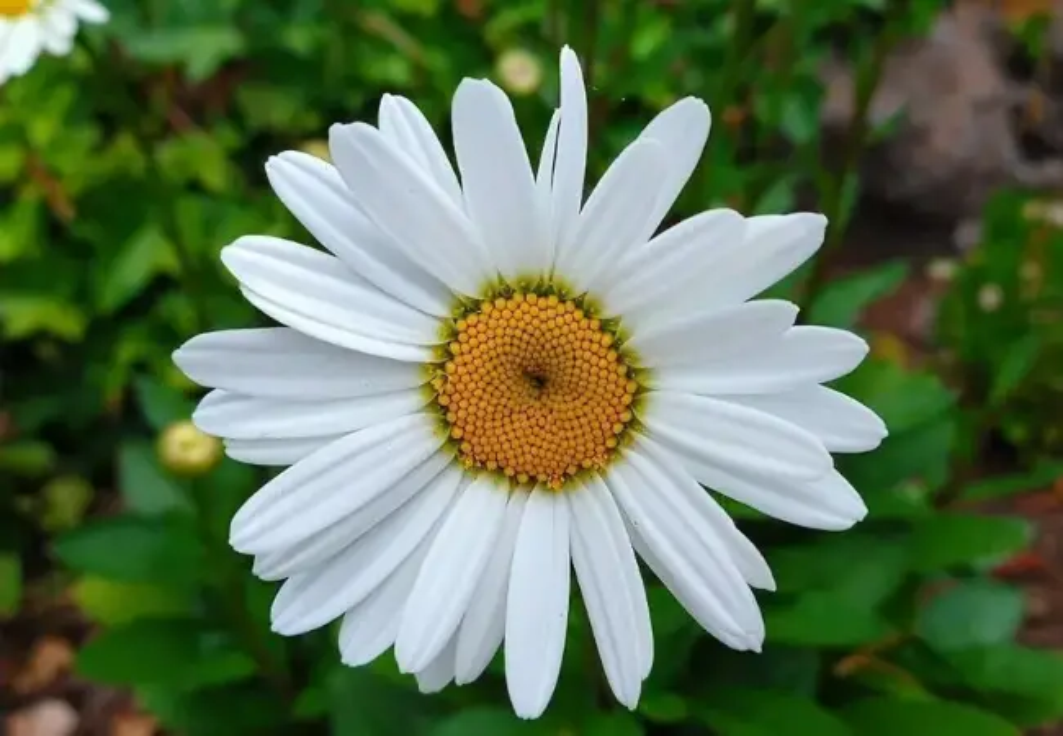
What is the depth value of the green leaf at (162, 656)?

It's 0.322 m away.

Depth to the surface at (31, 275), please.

0.421 m, roughly.

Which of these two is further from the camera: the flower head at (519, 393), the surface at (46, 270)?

I think the surface at (46, 270).

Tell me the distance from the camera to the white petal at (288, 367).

Approximately 0.217 m.

